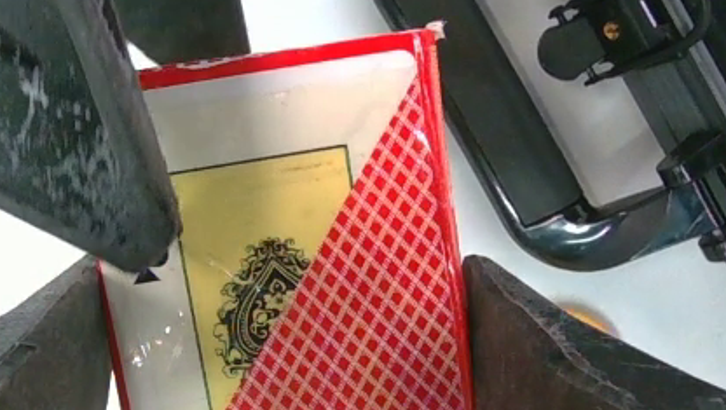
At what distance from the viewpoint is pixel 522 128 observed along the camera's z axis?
243 mm

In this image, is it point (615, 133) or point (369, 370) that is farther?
point (615, 133)

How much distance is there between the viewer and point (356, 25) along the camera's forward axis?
25.2cm

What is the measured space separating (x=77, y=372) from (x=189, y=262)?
0.093ft

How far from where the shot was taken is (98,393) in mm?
121

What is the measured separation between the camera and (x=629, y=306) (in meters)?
0.274

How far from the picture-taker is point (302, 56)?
127 mm

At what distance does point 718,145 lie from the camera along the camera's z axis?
22.8 centimetres

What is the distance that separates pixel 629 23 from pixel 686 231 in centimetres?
6.6

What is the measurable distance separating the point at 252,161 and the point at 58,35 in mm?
49

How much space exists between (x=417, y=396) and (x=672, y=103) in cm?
15.2

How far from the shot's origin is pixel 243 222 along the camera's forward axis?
12.9 cm

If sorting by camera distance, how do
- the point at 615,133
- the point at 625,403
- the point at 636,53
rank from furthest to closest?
the point at 615,133 → the point at 636,53 → the point at 625,403

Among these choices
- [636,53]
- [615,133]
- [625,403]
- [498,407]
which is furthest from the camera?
[615,133]

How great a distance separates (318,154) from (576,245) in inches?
5.60

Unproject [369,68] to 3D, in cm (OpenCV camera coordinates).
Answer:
(0.1, -2.3, 12.9)

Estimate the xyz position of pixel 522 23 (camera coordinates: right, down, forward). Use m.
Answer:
(0.054, -0.063, 0.263)

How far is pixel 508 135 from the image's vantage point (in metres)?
0.243

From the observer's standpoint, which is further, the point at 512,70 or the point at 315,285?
the point at 512,70

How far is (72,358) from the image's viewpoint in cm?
10.6

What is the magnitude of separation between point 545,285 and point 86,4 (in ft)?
0.698

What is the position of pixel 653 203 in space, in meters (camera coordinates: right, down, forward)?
(0.088, -0.001, 0.238)

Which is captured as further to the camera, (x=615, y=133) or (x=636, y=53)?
(x=615, y=133)
